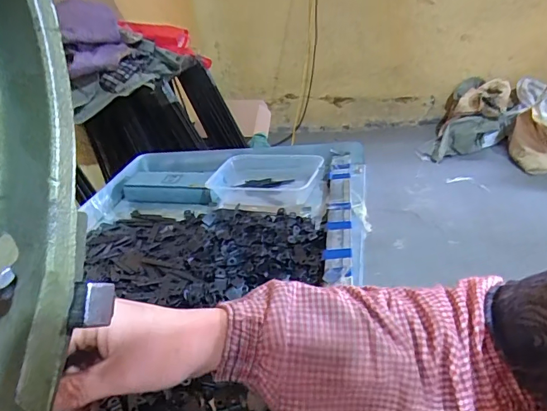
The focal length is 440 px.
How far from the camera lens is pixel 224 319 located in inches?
12.40

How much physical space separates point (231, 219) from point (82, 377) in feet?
1.153

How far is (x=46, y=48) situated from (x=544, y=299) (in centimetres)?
32.7

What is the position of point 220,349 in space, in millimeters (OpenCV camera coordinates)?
(-38, 102, 310)

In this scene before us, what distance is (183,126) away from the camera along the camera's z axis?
66.39 inches

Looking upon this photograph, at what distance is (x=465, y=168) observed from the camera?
237.6cm

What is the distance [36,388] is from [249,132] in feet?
7.352

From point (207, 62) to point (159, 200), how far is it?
1122 millimetres

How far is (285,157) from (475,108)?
6.996ft

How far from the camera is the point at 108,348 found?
0.953ft

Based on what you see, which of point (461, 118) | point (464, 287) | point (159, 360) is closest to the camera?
point (159, 360)

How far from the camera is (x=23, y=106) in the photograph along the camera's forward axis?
0.636ft

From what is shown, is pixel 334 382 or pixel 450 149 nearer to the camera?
pixel 334 382

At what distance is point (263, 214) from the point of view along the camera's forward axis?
61.1cm

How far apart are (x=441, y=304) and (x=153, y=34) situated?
1.607 metres

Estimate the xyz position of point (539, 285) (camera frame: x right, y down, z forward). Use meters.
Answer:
(0.186, 0.056, 0.307)

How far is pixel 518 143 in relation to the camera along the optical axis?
7.269 ft

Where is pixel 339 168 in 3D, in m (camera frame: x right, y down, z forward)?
(0.101, -0.057, 0.673)

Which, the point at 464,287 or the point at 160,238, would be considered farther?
the point at 160,238

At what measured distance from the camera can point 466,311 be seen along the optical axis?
34.0 cm

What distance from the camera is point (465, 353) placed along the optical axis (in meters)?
0.324

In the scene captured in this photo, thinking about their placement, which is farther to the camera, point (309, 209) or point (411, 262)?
point (411, 262)

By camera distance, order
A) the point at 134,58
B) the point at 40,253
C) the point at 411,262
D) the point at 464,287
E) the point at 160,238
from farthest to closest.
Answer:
the point at 411,262
the point at 134,58
the point at 160,238
the point at 464,287
the point at 40,253
